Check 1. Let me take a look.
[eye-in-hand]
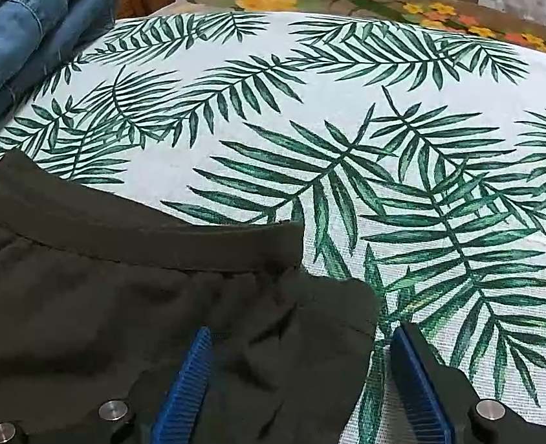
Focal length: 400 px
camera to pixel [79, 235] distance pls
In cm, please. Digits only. 15.4
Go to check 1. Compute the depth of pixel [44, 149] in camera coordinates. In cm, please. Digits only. 24.3
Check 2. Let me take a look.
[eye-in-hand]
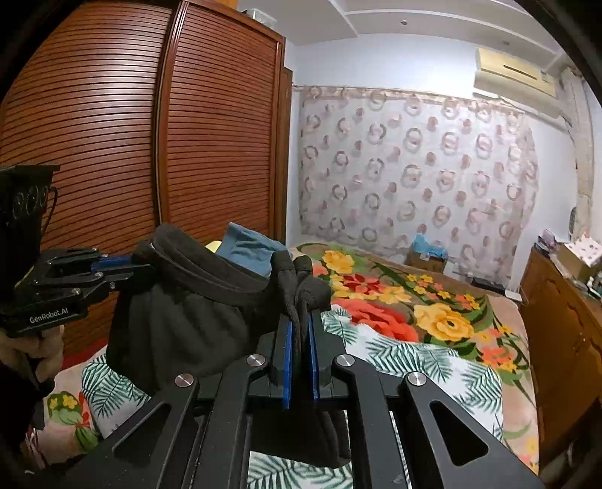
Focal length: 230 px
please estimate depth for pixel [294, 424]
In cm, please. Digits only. 8.4
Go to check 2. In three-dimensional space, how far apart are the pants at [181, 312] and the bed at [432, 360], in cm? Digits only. 42.4
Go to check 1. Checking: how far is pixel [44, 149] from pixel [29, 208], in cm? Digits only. 10.2
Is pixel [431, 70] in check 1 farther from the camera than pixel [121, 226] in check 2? no
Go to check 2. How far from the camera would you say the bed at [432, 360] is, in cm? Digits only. 36.3
